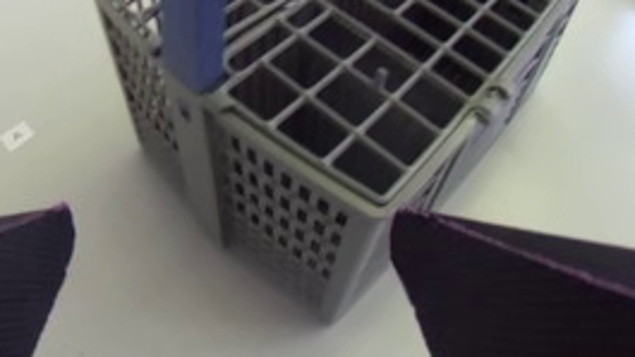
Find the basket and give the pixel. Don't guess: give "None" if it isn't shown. 324,8
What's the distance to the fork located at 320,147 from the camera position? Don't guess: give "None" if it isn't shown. None
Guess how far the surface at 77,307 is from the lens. Roughly 23.4cm
